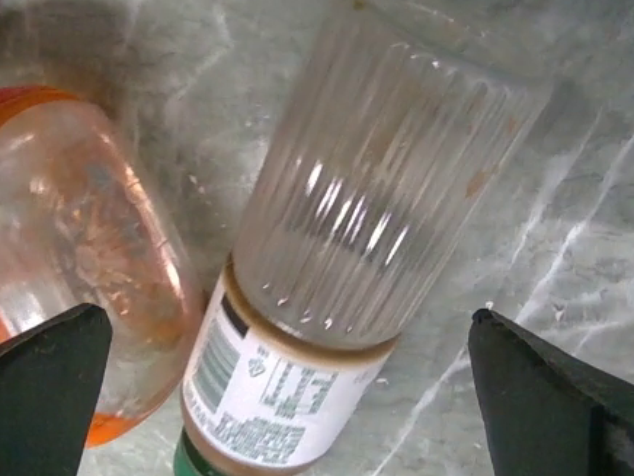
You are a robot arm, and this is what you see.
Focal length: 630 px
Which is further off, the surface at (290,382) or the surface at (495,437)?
the surface at (290,382)

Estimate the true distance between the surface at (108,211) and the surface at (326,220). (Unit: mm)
approx. 80 millimetres

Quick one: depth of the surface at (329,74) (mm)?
approx. 130 millimetres

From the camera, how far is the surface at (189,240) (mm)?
approx. 216 millimetres

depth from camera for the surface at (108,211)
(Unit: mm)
approx. 186 millimetres

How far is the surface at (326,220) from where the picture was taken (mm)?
approx. 138 millimetres

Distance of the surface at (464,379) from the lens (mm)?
approx. 208 millimetres

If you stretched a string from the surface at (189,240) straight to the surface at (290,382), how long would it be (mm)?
approx. 75 millimetres

